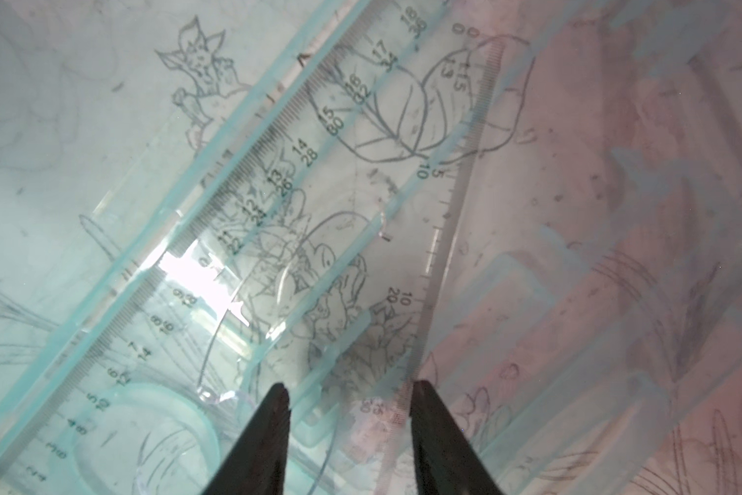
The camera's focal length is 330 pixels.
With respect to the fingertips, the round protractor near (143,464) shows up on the left side of the frame.
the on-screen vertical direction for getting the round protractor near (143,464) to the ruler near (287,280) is up
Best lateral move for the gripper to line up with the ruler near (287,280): left.
